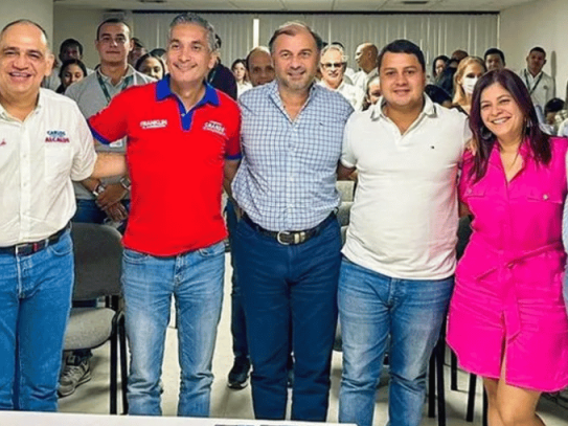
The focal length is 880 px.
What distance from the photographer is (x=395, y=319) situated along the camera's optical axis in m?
3.03

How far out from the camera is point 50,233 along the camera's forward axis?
2.86 meters

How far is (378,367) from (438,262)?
45 centimetres

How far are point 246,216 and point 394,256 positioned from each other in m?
0.56

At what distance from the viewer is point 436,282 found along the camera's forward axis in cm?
295

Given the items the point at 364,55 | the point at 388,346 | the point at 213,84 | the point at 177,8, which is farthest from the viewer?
the point at 177,8

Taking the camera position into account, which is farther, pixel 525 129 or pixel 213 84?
pixel 213 84

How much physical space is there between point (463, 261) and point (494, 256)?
0.15 meters

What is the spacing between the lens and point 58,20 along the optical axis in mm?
15976

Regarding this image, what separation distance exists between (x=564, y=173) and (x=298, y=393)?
1.22 m

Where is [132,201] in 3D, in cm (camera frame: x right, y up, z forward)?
(-52, 4, 304)

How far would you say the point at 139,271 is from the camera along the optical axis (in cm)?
297

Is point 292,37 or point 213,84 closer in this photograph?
point 292,37

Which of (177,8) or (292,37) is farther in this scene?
(177,8)

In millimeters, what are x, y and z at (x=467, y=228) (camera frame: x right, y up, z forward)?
(845, -72, 4076)

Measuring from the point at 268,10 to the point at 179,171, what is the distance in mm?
13464

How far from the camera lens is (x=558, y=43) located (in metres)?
12.6

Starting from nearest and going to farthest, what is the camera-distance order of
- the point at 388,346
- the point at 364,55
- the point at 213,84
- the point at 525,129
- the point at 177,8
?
the point at 525,129 < the point at 388,346 < the point at 213,84 < the point at 364,55 < the point at 177,8

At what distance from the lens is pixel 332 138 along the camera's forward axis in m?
3.04

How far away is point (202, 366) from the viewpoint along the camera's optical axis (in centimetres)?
309

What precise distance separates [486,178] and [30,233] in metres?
1.45

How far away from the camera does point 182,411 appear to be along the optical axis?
312cm

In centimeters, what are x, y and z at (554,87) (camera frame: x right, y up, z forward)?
(386, 179, 1256)
